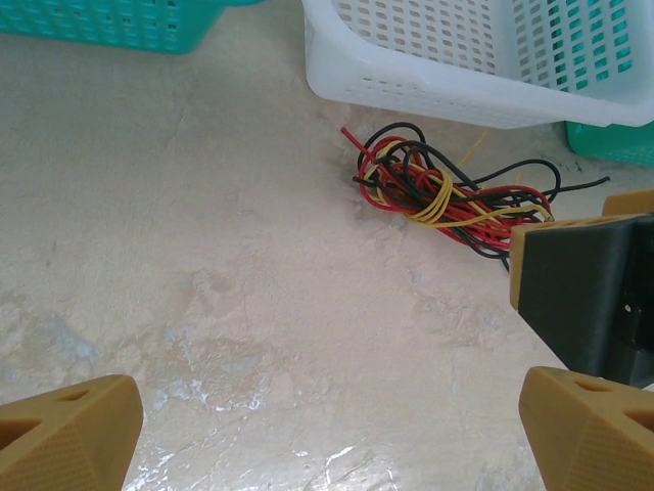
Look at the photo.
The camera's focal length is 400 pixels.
what is distance of the point at (516, 374) to the camera
Reply in plain English.
It's 12.6 inches away.

How far off is the point at (341, 306) from whoever took this picture? Reply in plain English.
Approximately 10.8 inches.

What's the camera depth reading for the point at (72, 455)? Reply in plain English.
It's about 2.8 inches away.

Find the distance between the point at (200, 152) and the camera. Reply in plain English.
It's roughly 10.1 inches from the lens.

What's the z-distance of the point at (287, 250) from the camera? Reply in plain English.
It's roughly 10.5 inches from the lens.

What's the depth to the point at (128, 303)? Reply in plain English.
Maybe 9.0 inches.

How far into the scene is the point at (89, 178), counting from the camera? Reply in plain English.
Approximately 9.0 inches.

